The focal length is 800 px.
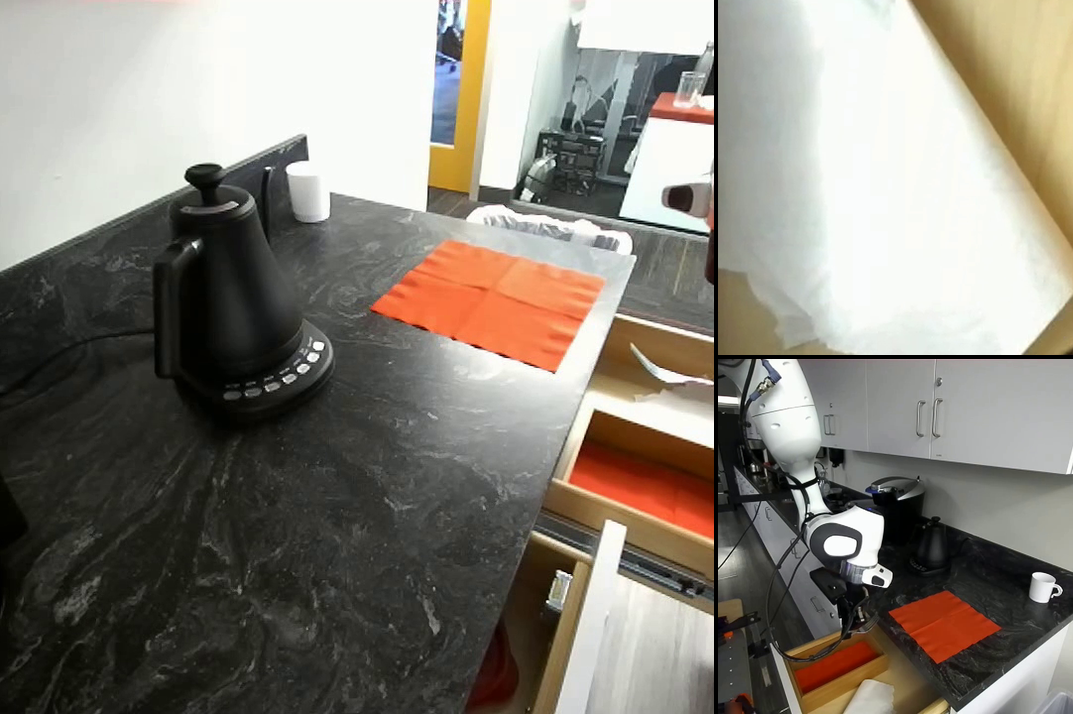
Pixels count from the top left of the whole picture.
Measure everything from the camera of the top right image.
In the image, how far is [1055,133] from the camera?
33.2 centimetres

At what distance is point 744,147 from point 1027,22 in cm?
12.6

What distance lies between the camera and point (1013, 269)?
325mm

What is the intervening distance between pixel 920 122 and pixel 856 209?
0.05 m

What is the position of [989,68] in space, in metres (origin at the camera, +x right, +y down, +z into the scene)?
(0.038, -0.045, 0.335)

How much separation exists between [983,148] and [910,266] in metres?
0.06

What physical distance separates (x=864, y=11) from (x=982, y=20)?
0.05 metres

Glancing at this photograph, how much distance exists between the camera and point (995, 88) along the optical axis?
335mm

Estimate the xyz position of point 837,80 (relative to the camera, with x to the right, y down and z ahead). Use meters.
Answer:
(-0.021, -0.039, 0.342)

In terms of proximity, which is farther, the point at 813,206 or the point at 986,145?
the point at 813,206

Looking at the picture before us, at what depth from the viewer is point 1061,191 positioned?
1.091ft

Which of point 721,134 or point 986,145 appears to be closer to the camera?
point 986,145

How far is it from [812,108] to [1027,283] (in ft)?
0.37

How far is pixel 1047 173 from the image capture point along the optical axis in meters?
0.33

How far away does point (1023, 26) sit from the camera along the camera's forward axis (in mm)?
331

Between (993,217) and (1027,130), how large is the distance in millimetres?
40

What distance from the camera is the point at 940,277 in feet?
1.11

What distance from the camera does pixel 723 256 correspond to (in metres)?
0.36

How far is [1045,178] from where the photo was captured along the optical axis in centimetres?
33.4

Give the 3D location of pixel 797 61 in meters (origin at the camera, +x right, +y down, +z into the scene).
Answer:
(-0.037, -0.046, 0.346)
